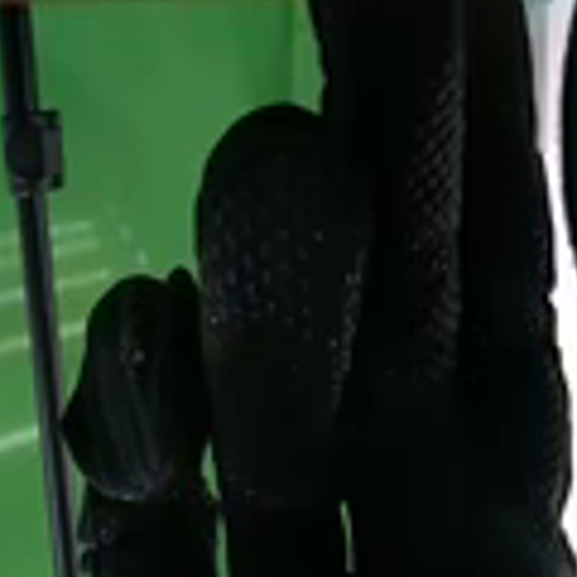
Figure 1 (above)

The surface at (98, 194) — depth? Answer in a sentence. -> Along the camera's viewing axis, the surface at (98, 194) is 1173 millimetres out.
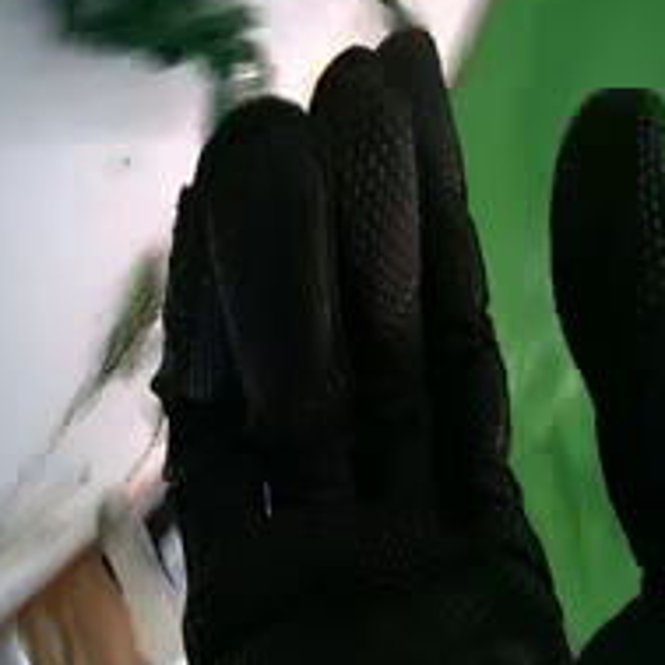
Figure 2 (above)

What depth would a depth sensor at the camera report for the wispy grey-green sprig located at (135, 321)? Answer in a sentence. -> From the lens, the wispy grey-green sprig located at (135, 321) is about 214 millimetres away.
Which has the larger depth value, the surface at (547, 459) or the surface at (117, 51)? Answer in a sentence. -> Looking at the surface at (547, 459) and the surface at (117, 51), the one further back is the surface at (547, 459).
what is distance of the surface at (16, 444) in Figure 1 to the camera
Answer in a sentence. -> The camera sees the surface at (16, 444) in Figure 1 at a depth of 1177 millimetres.
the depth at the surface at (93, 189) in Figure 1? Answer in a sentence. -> The range from the camera to the surface at (93, 189) in Figure 1 is 1168 millimetres.
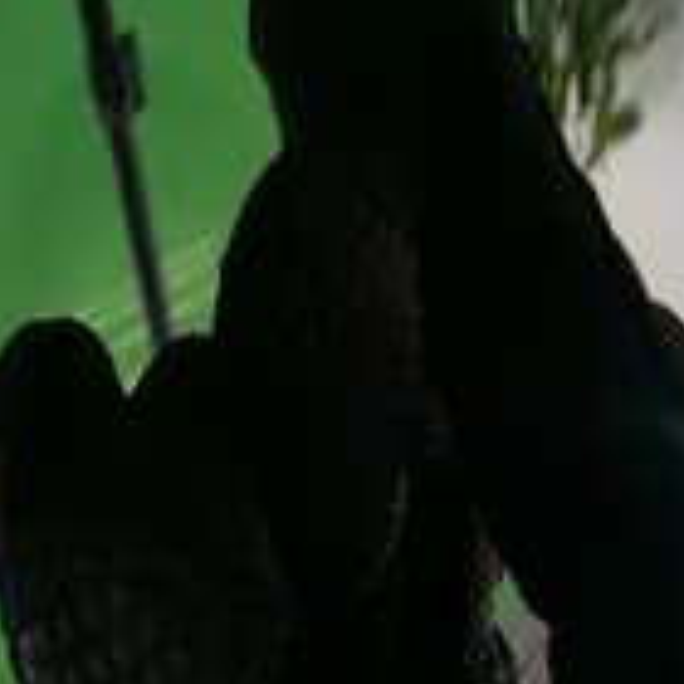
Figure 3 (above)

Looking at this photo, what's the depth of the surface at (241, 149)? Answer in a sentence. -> The distance from the camera to the surface at (241, 149) is 1195 millimetres.
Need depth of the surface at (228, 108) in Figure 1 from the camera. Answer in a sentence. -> The camera depth at the surface at (228, 108) in Figure 1 is 1260 millimetres.
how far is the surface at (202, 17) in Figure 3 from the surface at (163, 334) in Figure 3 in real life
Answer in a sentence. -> The distance separating the surface at (163, 334) in Figure 3 and the surface at (202, 17) in Figure 3 is roughly 842 millimetres.
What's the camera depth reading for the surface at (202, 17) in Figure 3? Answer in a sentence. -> The range from the camera to the surface at (202, 17) in Figure 3 is 1133 millimetres.
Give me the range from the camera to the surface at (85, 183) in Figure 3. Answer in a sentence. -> The camera depth at the surface at (85, 183) in Figure 3 is 1135 millimetres.
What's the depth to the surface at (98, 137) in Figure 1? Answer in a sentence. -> The image puts the surface at (98, 137) in Figure 1 at a depth of 1163 millimetres.
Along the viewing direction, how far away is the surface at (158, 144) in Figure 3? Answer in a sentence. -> The camera is separated from the surface at (158, 144) in Figure 3 by 1134 millimetres.
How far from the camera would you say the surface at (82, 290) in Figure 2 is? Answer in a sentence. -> The surface at (82, 290) in Figure 2 has a depth from the camera of 173 millimetres.
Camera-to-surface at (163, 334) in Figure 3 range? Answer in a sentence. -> Looking through the camera, the surface at (163, 334) in Figure 3 is about 398 millimetres away.
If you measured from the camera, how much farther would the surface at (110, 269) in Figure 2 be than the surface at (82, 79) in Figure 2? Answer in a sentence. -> The distance from the camera to the surface at (110, 269) in Figure 2 minus the distance to the surface at (82, 79) in Figure 2 comes out to 49 millimetres.
